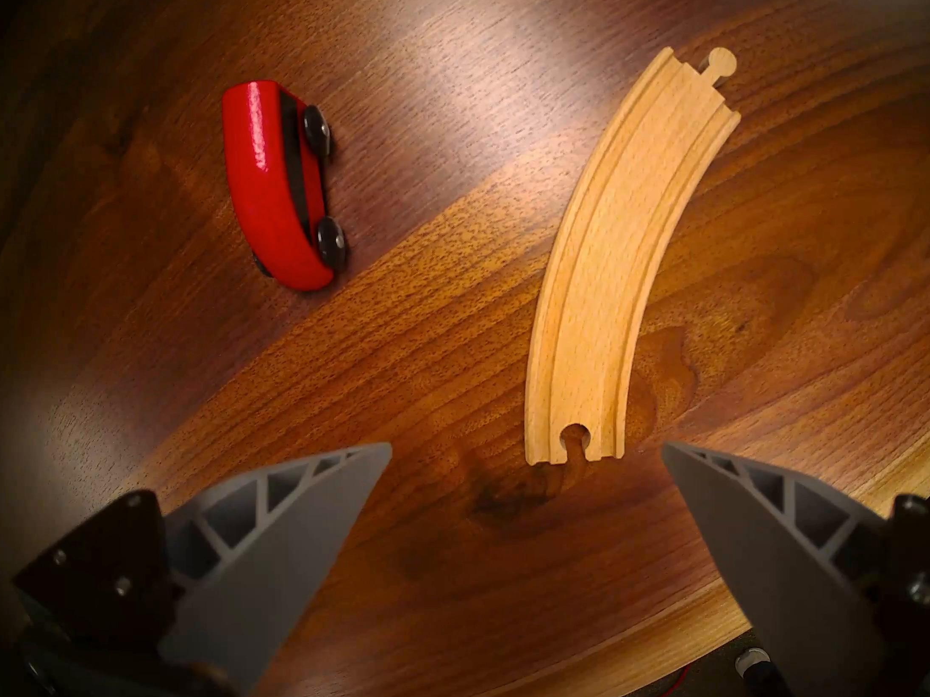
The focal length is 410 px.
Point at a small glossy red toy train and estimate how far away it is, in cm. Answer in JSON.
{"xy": [279, 142], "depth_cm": 12.3}
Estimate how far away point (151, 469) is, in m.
0.176
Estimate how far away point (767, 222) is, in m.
0.162
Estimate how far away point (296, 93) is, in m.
0.151
